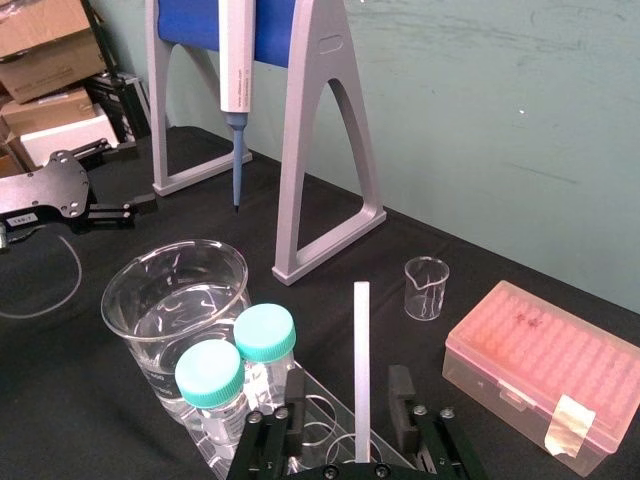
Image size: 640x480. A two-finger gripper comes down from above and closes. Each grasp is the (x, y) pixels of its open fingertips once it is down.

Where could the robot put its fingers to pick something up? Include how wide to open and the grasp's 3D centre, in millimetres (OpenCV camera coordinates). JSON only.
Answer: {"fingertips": [[329, 378], [394, 380]], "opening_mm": 29, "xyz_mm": [17, 61, 180]}

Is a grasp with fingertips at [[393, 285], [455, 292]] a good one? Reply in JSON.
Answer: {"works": true}

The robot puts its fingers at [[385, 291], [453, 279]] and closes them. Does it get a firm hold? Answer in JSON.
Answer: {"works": true}

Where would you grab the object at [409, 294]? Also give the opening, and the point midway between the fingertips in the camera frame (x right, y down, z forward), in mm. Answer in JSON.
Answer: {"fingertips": [[391, 289], [456, 299]], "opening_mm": 60, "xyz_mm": [94, 45, 371]}

